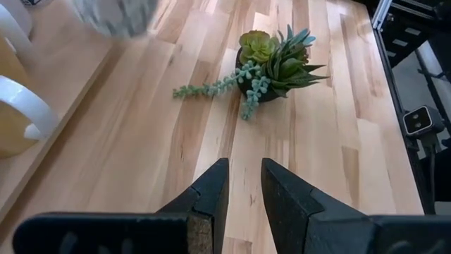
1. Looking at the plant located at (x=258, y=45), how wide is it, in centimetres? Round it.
5 centimetres
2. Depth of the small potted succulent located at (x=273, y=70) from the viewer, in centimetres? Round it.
31 centimetres
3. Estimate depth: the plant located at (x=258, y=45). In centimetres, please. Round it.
34 centimetres
